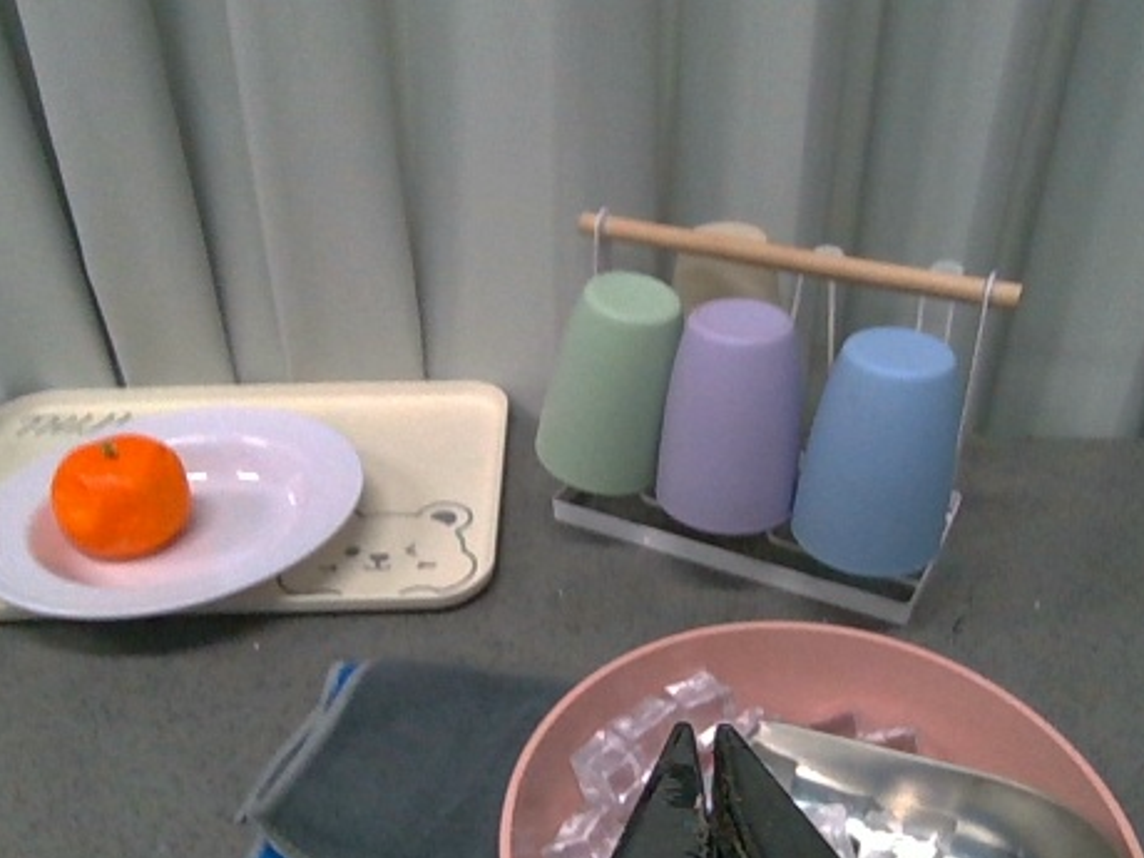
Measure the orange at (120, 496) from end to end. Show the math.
Real span ≈ 7.1 cm
Opposite edges: (107, 438), (133, 554)
Span in the image = √((133 − 107)² + (554 − 438)²) = 119 px
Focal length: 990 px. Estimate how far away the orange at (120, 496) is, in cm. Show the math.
Depth = focal length × real span / span in the image = 990 × 7.1 / 119 = 59.1 cm
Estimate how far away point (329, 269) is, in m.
0.71
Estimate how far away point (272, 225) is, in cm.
67.8
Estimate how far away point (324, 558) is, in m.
0.60
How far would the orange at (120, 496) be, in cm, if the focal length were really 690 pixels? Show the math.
Depth = focal length × real span / span in the image = 690 × 7.1 / 119 = 41.2 cm
